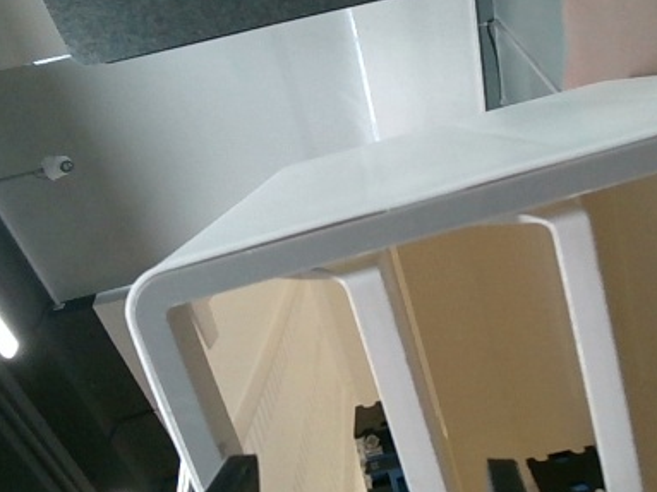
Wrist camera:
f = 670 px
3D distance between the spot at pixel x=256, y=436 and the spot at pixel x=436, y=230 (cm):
11.5
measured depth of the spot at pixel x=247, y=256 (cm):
19.7
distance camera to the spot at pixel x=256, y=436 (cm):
25.5
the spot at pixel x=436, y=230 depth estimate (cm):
19.3
